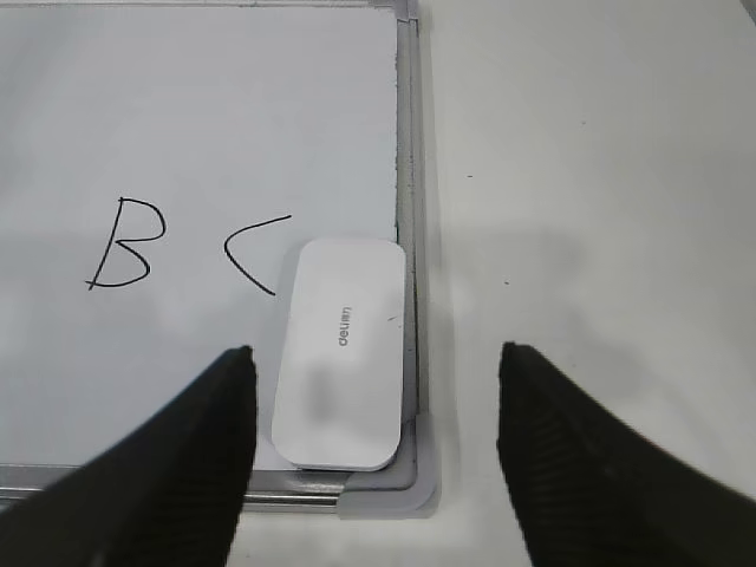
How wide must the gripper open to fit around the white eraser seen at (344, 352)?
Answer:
about 6.2 cm
